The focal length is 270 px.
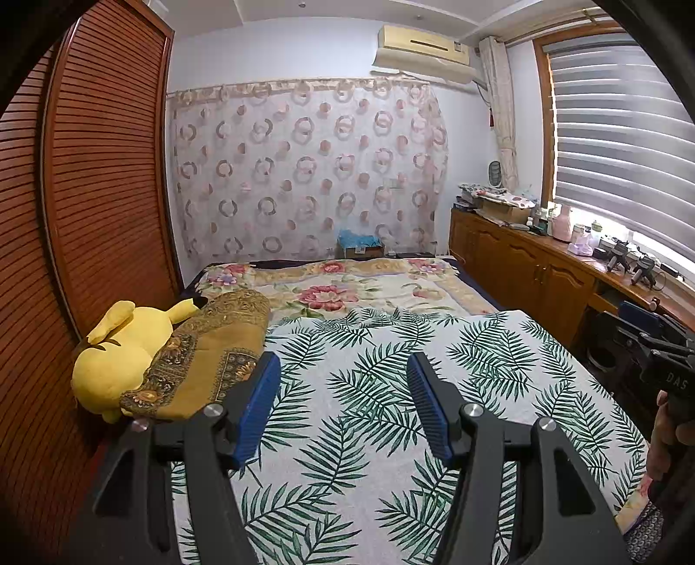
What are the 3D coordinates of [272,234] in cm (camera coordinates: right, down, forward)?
(-58.3, -43.8, 204.1)

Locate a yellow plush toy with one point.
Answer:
(117, 348)

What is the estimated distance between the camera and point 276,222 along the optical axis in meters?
2.014

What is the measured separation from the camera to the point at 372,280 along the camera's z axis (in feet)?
4.449

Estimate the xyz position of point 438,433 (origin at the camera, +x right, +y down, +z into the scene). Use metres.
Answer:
(0.029, 0.045, 0.072)

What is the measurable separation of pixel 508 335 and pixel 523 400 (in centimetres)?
17.6

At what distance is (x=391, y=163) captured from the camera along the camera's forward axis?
1962mm

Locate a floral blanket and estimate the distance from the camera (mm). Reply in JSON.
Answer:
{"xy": [348, 291], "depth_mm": 1234}

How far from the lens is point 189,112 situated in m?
1.489

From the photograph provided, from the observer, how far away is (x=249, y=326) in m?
0.393

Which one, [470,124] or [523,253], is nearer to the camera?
[523,253]

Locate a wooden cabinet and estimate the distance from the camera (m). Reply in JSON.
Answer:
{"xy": [534, 278], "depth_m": 1.331}

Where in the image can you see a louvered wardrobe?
[96, 196]

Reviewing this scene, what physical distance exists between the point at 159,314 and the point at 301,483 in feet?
2.175

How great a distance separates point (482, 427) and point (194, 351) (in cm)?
37.9

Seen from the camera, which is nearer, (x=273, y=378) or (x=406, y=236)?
(x=273, y=378)

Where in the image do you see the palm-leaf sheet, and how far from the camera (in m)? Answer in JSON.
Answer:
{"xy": [391, 383], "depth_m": 0.367}

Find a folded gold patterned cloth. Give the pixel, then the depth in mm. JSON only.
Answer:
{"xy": [209, 348], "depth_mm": 344}

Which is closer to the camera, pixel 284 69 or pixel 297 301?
pixel 297 301

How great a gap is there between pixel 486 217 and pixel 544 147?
31.03 inches

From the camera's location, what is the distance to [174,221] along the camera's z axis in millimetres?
1826

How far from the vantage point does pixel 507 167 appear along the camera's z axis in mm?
1752

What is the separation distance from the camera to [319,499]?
0.686ft
